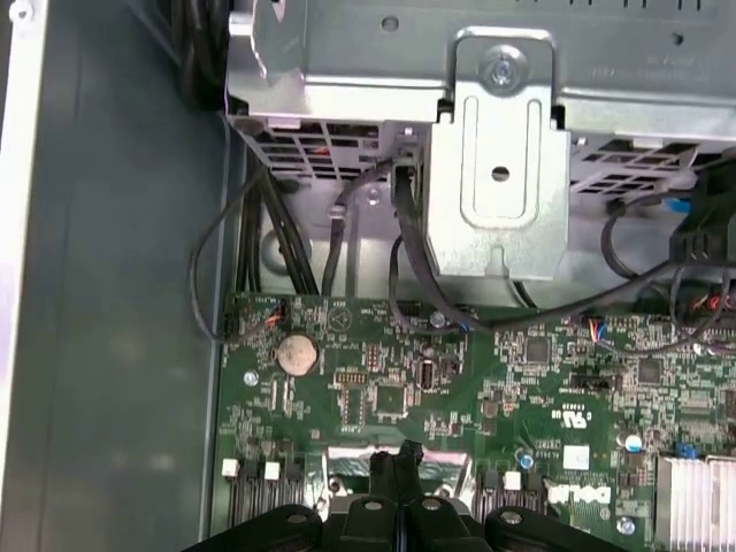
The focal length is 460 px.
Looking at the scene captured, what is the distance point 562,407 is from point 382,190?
0.489 ft

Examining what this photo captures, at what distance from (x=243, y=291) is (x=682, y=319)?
230 mm

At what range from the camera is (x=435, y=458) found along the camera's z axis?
234mm

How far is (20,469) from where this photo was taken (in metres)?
0.105

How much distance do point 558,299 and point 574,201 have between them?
2.17 inches

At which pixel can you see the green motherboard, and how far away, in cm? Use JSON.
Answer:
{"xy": [505, 381], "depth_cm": 23.6}

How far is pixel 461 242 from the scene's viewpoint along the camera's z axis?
15.6cm

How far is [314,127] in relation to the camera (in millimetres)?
172

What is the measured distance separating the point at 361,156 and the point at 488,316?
0.104 metres

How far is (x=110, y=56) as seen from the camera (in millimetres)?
131

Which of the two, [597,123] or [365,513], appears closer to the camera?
[365,513]

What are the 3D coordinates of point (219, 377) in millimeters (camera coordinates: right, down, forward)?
(-78, 50, 240)

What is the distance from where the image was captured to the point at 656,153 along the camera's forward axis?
0.177 m

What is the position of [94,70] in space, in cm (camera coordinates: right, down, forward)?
(-7.4, -5.8, 12.3)

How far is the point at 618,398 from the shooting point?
0.234 m

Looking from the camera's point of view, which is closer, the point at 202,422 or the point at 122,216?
the point at 122,216

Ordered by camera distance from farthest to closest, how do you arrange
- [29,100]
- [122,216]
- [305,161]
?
[305,161]
[122,216]
[29,100]

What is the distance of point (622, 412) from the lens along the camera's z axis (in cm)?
23.4
